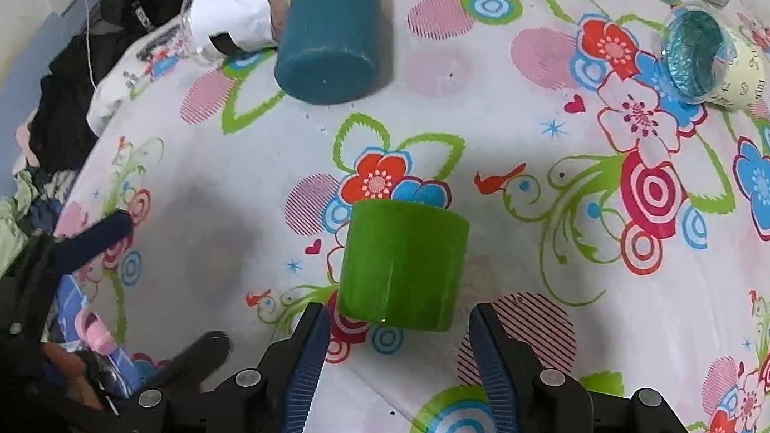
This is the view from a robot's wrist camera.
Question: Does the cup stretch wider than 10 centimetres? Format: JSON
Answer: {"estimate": false}

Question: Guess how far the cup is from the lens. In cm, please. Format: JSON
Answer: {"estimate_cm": 12.1}

